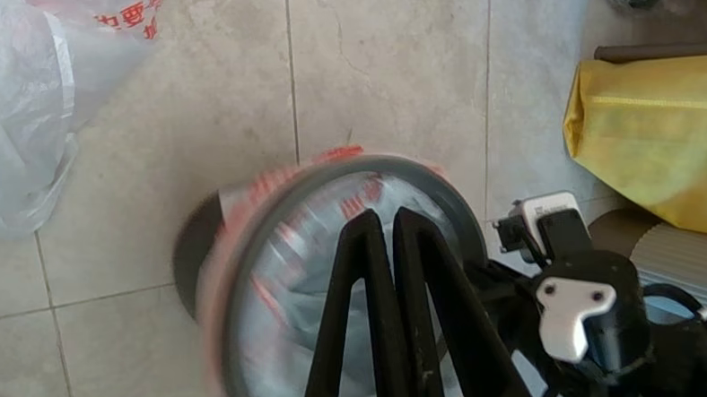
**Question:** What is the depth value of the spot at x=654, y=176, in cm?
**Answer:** 85.3 centimeters

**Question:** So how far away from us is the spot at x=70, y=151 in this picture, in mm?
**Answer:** 578 millimeters

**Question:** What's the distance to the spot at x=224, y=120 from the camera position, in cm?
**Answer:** 68.9 centimeters

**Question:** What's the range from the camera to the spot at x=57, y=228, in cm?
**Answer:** 61.6 centimeters

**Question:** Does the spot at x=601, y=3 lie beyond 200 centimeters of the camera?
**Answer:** No

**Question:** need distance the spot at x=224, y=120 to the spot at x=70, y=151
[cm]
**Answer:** 17.8 centimeters

